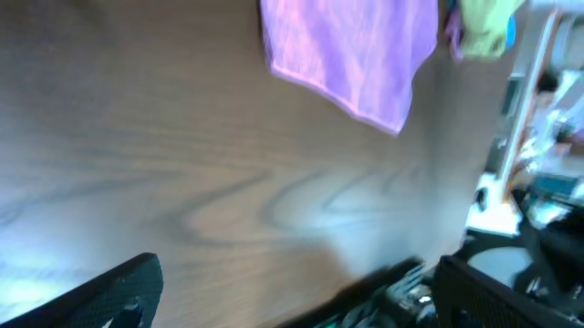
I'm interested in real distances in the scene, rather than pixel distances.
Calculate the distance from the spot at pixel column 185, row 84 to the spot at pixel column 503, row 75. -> 85.1 cm
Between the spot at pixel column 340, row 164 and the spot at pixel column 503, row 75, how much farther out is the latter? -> 39.1 cm
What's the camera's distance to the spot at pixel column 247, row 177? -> 27.4 cm
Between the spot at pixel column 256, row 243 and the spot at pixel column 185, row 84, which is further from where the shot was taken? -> The spot at pixel column 256, row 243
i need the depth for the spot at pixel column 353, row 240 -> 44.7 cm
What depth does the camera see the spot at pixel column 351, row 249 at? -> 44.9 cm
